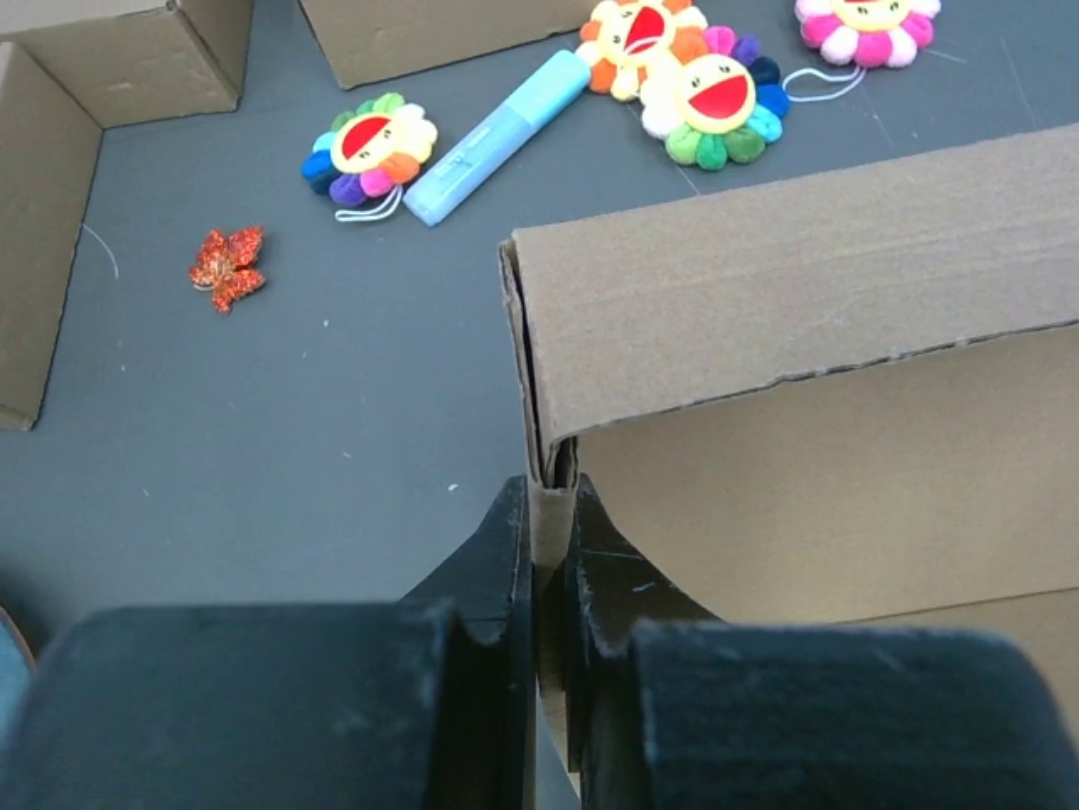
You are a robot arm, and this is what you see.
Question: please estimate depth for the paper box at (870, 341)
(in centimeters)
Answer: Estimated at 10.0 cm.

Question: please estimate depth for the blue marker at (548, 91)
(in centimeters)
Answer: Estimated at 33.4 cm.

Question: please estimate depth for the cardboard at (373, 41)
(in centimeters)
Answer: Estimated at 34.8 cm.

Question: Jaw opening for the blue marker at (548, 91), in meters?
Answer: It's about 0.021 m across.

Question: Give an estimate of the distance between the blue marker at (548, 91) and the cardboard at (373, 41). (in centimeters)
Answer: 10.1 cm or so.

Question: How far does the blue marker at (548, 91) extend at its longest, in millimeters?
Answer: About 117 mm, I think.

